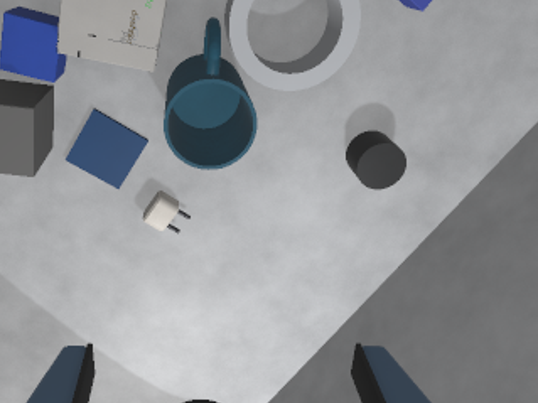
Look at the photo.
How far would the fingers have to move in a straight line to touch the tile near (107, 149)? Roughly is fine. Reply in plain English. Approximately 380 mm.
Tell me the distance between the camera and the mug near (208, 108). Roughly is fine. Reply in plain English. Estimated at 497 mm.
Is the gripper going to be short of the roll of tape near (331, 37) even after moving 800 mm in the direction it points? No.
Which way, up or down in the wrist camera picture, should the jaws move so they point straight at the cube near (31, 44)? Reply in plain English. Up, as the camera sees it.
What lateral correction lines the TCP up with the cube near (31, 44)? Roughly is fine. Reply in plain English. For the cube near (31, 44): 137 mm to the left.
